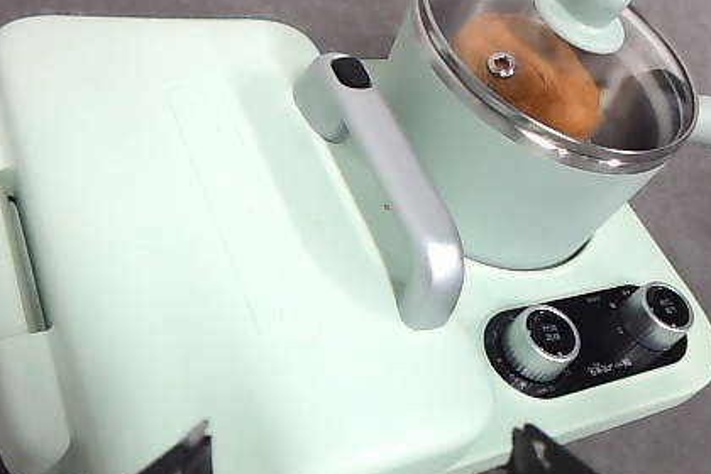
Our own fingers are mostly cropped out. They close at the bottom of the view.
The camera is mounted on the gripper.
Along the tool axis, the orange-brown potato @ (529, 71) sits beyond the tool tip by 28.3 centimetres.
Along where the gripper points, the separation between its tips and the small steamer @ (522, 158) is 24.6 centimetres.
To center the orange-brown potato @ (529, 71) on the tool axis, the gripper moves 7.9 centimetres right and 2.9 centimetres up.
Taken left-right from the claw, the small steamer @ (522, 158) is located 7.2 centimetres right.
